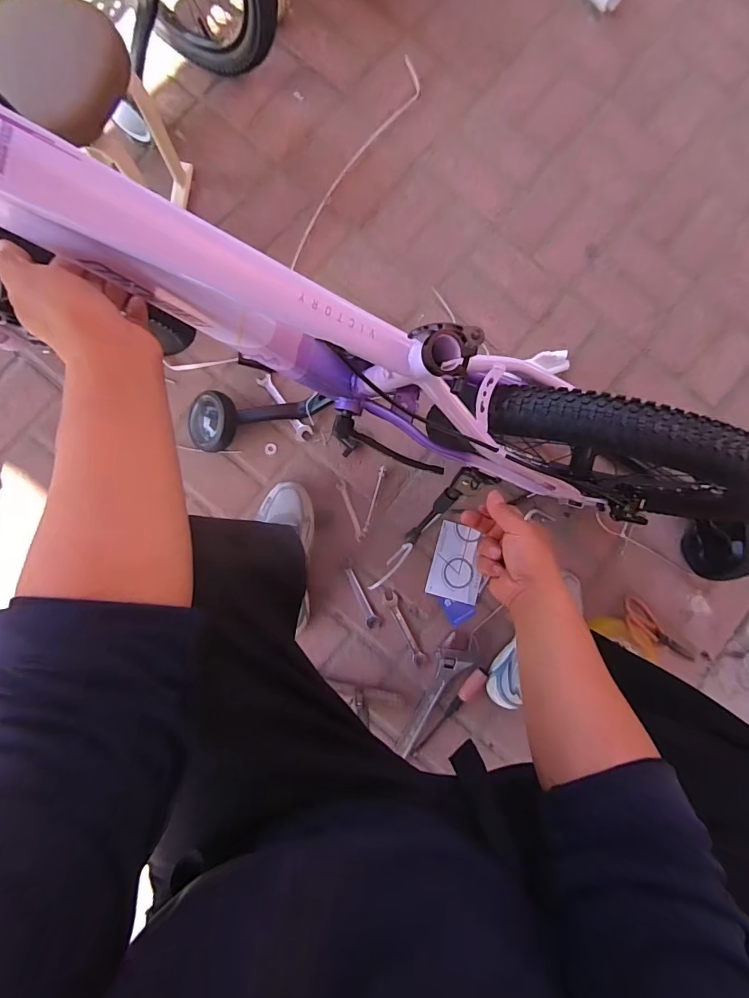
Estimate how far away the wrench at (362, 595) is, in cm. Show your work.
Opposite edges: (350, 566), (375, 627)
Actual span across the line of sight ≈ 12.4 cm
Span in pixels = sqrt((375 - 350)^2 + (627 - 566)^2) = 66 px
Focal length ≈ 450 px
Distance from the camera = focal length * actual span / span in pixels = 450 * 12.4 / 66 = 84.5 cm
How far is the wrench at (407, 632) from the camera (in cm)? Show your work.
Opposite edges: (386, 589), (424, 664)
Actual span across the line of sight ≈ 16.0 cm
Span in pixels = sqrt((424 - 386)^2 + (664 - 589)^2) = 84 px
Distance from the camera = focal length * actual span / span in pixels = 450 * 16.0 / 84 = 85.7 cm
